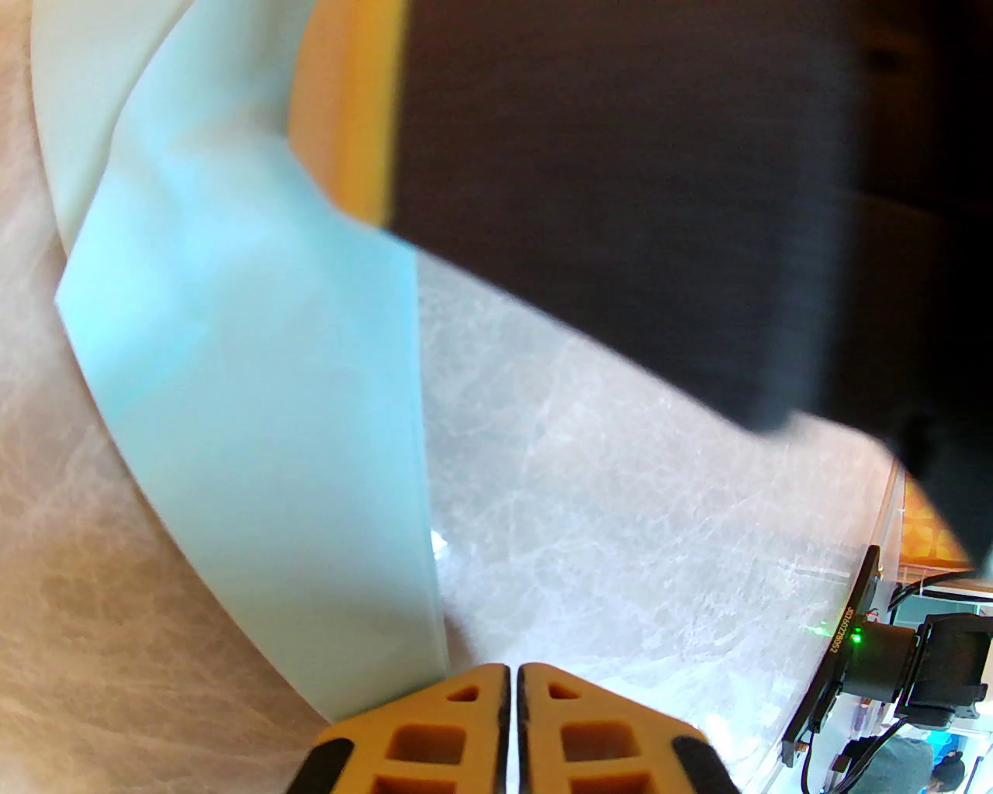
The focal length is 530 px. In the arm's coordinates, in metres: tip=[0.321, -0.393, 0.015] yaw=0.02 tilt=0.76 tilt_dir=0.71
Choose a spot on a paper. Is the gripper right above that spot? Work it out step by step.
Paper: at (243, 326)
Going straight down, the gripper lands at: (461, 650)
Offset right in the image ~ -0.040 m
Offset up in the image ~ 0.059 m
Image right, in the arm's axes = (cos(yaw), sin(yaw)) = (cos(0.02), sin(0.02)) = (1.000, 0.020)
Image up, in the arm's axes = (-sin(yaw), cos(yaw)) = (-0.020, 1.000)
Move = offset right * image right + offset up * image up = -0.040 * (1.000, 0.020) + 0.059 * (-0.020, 1.000) = (-0.041, 0.058) m
New position = tip + move = (0.321, -0.393) + (-0.041, 0.058) = (0.280, -0.335) m
Length of the move = sqrt((-0.041)**2 + 0.058**2) = 0.071 m
Lined up (within 0.02 m)? 0.071 >= 0.02, so no
